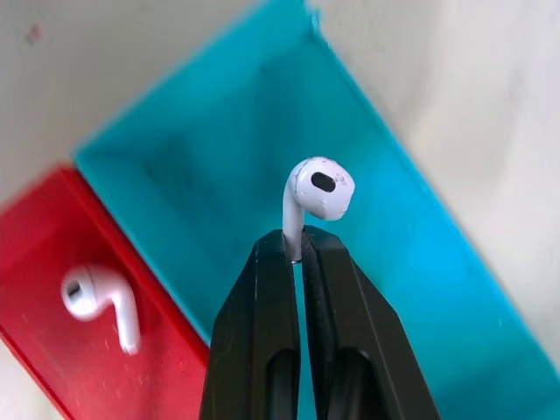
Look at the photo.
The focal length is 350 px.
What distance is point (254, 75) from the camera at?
Roughly 14.7cm from the viewpoint.
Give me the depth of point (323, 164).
The camera is 8.7cm from point (323, 164).
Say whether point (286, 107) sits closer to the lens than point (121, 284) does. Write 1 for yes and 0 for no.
0
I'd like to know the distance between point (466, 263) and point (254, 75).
Just about 12.2cm.
